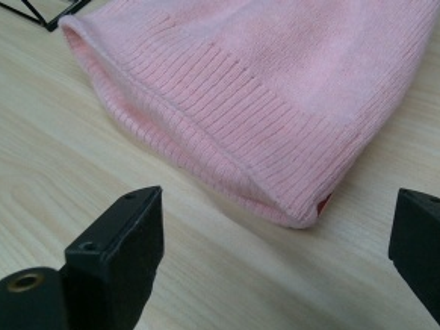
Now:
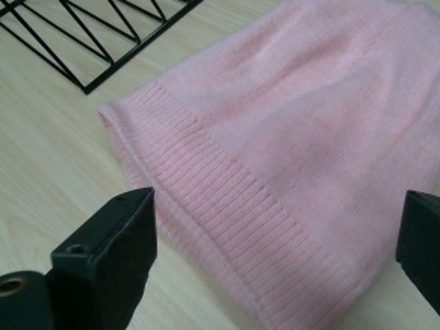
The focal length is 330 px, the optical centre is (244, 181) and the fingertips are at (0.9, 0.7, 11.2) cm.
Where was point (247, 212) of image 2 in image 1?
[230, 96]
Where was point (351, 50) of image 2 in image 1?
out of view
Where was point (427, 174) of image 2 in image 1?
[417, 34]
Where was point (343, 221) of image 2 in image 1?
[335, 88]
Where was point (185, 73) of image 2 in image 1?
out of view
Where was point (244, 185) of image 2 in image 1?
[225, 68]
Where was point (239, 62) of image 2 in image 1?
out of view
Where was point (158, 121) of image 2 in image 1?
[127, 24]
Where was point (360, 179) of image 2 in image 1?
[348, 50]
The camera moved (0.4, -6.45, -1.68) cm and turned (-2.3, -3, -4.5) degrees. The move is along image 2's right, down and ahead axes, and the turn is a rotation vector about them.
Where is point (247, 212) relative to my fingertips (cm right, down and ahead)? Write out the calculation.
Same point in image 1: (230, 96)
Lens distortion: small
Without the rotation = (230, 96) rotated by (2.3, 3, 4.5) degrees = (255, 82)
Parallax in y = 82 − 212 = -130 px
Pixels from centre = 82 − 181 = -99 px
Depth = (focal length × move down − pixels from centre × move ahead) / parallax = (330 × (-6.45) − (-99) × (-1.68)) / (-130) = (-2128.5 − 166.32) / (-130) = -2294.82 / (-130) = 17.7 cm
Right of the camera = (x − centre x) × depth / focal length = (247 − 244) × 17.7 / 330 = 0.2 cm
Down from the camera = (y − centre y) × depth / focal length = (212 − 181) × 17.7 / 330 = 1.7 cm
From the fingertips = (right, down, depth) − fingertips = (0.2, 1.7, 17.7) − (0.9, 0.7, 11.2) = (-0.7, 1.0, 6.5) cm
Between the fingers? no
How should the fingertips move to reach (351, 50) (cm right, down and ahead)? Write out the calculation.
Same point in image 1: out of view, so can't triangulate
Estimated depth ≈ 21.4 cm
Right of the camera = (x − centre x) × depth / focal length = (351 − 244) × 21.4 / 330 = 6.9 cm
Down from the camera = (y − centre y) × depth / focal length = (50 − 181) × 21.4 / 330 = -8.5 cm
From the fingertips = (right, down, depth) − fingertips = (6.9, -8.5, 21.4) − (0.9, 0.7, 11.2) = (6.0, -9.2, 10.2) cm
Between the fingers? no
